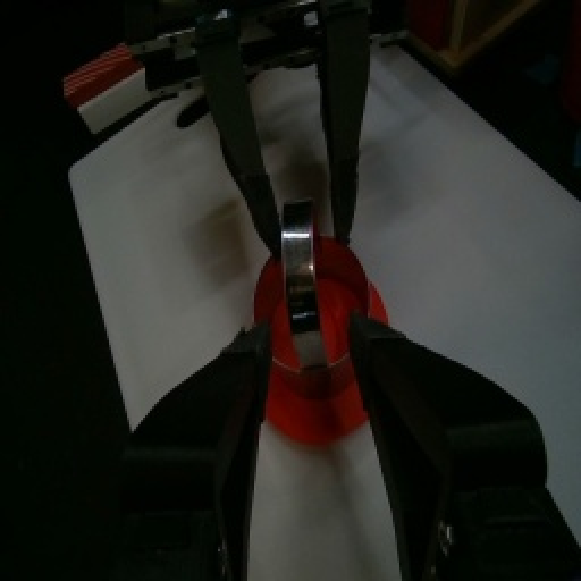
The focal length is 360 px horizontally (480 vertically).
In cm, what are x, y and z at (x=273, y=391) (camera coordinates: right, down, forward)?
(-0.7, 3.8, 18.0)

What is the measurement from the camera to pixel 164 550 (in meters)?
0.066

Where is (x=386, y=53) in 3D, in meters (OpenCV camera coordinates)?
(0.078, -0.141, 0.279)

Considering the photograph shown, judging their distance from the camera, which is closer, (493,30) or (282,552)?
(282,552)

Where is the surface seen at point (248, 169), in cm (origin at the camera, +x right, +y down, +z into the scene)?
(-1.9, -4.3, 16.8)

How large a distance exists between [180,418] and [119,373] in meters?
0.153

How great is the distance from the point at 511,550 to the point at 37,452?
23.2 centimetres

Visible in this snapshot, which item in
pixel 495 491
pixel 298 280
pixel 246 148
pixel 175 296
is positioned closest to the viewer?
pixel 495 491

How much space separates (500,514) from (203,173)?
9.65 inches

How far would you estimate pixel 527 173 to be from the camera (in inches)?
8.28

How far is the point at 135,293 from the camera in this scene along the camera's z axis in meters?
0.233

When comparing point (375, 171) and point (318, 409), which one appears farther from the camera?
point (375, 171)

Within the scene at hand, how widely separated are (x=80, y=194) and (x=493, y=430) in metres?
0.310

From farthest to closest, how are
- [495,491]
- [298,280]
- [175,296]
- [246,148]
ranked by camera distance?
[175,296] → [246,148] → [298,280] → [495,491]

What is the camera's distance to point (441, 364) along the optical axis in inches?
3.74

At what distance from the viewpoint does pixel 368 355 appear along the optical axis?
0.118 m

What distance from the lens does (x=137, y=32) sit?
0.153 m

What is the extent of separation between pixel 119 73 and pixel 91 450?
0.769ft

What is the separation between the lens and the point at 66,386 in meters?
0.215

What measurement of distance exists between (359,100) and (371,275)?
7.2 cm

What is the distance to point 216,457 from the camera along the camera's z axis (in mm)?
71

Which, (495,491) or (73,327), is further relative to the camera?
(73,327)

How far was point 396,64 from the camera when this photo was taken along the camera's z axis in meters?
0.271
